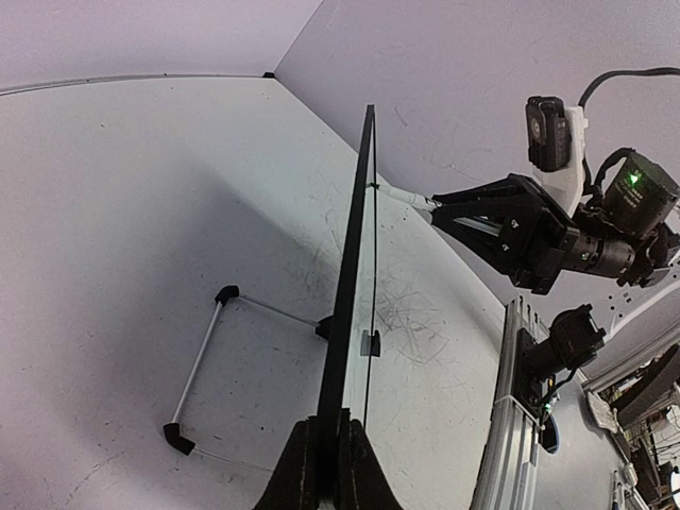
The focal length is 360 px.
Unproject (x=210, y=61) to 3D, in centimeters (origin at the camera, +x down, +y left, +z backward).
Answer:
(-36.7, 23.5, -61.8)

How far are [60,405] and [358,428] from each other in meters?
0.217

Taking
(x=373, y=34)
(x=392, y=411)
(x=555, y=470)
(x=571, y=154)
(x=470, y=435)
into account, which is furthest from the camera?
(x=373, y=34)

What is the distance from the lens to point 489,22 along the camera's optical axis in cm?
55.7

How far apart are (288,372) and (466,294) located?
16.59 inches

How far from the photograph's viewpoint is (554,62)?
527 mm

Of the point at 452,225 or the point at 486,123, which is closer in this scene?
the point at 452,225

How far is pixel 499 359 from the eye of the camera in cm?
54.7

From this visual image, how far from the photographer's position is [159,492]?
0.597 ft

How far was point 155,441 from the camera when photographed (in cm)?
20.5

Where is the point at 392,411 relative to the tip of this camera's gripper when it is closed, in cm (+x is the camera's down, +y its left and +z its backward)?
(11.8, -6.4, -25.3)

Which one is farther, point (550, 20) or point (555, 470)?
point (550, 20)

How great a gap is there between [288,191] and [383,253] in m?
0.166

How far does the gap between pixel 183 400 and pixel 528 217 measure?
0.959 ft

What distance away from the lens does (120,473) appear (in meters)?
0.175

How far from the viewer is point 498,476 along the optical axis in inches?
13.71

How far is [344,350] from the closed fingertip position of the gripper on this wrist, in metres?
0.024

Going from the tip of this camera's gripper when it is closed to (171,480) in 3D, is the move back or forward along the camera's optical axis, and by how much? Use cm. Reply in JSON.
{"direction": "forward", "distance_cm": 9.9}

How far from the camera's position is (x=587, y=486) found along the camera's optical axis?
0.451 metres

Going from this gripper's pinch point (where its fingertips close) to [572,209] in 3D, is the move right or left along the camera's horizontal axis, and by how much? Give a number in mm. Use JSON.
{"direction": "right", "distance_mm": 187}

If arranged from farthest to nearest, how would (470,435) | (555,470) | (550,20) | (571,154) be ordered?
(550,20)
(555,470)
(470,435)
(571,154)

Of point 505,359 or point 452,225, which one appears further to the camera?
point 505,359

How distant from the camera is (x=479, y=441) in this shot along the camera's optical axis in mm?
389

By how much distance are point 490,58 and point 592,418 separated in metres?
0.822

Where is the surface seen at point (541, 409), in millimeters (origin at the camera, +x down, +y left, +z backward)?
(264, -345, -484)

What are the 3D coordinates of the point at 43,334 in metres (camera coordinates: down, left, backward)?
(0.062, 0.206, -0.197)

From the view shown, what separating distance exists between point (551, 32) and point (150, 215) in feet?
2.370
